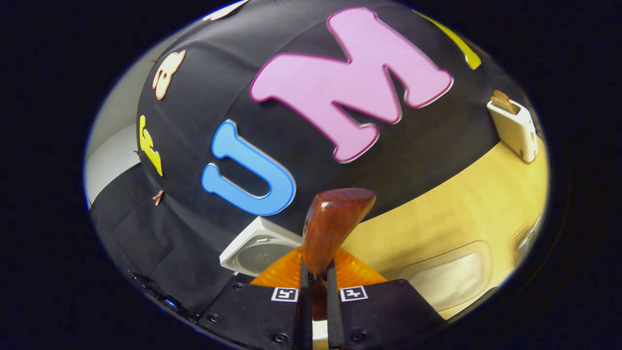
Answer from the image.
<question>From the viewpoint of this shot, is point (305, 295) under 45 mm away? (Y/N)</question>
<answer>N</answer>
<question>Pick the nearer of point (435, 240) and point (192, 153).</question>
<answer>point (435, 240)</answer>
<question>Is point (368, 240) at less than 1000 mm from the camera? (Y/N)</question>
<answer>Y</answer>
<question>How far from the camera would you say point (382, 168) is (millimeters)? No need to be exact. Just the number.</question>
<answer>368</answer>
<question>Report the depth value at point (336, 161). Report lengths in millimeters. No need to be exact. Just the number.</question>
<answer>357</answer>
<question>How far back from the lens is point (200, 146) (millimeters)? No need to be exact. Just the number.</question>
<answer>359</answer>
